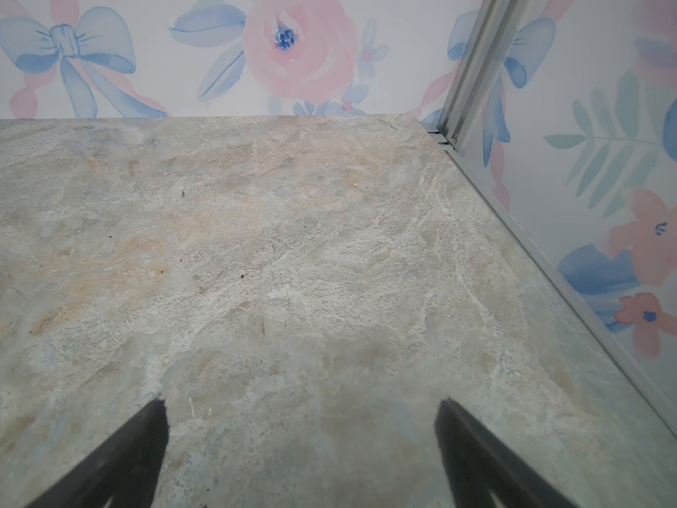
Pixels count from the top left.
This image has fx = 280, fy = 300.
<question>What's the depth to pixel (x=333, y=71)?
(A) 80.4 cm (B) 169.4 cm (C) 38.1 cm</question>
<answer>(C) 38.1 cm</answer>
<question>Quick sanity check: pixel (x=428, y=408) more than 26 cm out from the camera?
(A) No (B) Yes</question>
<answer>(A) No</answer>
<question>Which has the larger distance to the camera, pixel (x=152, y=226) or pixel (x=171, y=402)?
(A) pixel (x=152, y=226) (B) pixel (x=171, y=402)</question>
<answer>(A) pixel (x=152, y=226)</answer>
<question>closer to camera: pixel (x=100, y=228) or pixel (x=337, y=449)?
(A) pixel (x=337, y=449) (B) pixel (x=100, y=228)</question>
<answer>(A) pixel (x=337, y=449)</answer>
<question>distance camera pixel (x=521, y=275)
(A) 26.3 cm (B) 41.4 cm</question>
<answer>(A) 26.3 cm</answer>
